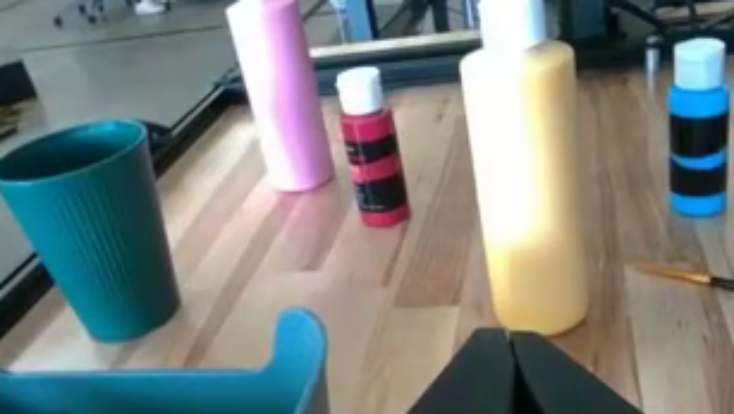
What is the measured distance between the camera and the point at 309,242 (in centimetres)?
51.5

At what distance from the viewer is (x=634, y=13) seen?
73.2 centimetres

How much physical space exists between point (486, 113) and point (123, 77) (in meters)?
4.490

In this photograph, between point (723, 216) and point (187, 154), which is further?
point (187, 154)

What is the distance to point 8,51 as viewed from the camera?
5.219 meters

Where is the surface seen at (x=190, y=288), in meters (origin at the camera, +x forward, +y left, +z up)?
(0.489, 0.108, -0.051)

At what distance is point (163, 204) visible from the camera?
2.030ft

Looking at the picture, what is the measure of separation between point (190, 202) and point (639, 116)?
1.165 ft

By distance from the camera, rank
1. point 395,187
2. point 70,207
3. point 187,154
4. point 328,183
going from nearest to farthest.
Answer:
point 70,207, point 395,187, point 328,183, point 187,154

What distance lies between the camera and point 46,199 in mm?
398

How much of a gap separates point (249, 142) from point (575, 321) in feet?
1.329

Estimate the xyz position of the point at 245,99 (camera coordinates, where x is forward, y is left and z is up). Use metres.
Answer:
(0.819, 0.124, 0.110)

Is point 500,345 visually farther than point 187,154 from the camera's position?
No

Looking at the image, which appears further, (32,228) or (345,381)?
(32,228)

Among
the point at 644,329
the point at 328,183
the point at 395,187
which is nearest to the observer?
the point at 644,329

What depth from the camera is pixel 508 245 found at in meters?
0.361

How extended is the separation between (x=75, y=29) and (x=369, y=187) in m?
5.705

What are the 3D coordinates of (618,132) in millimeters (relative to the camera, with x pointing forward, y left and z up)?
(575, -190, 56)

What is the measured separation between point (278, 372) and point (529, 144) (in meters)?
0.142

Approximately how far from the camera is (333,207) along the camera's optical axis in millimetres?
557

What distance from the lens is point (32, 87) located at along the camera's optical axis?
470.9cm

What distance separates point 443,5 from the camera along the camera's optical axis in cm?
284.2

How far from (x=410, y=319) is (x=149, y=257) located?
14.8 cm
